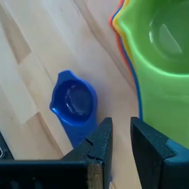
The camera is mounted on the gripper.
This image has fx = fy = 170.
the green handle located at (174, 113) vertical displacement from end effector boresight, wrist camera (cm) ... 0.7 up
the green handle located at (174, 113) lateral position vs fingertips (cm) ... 3.2 to the right
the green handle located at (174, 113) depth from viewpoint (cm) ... 10.8
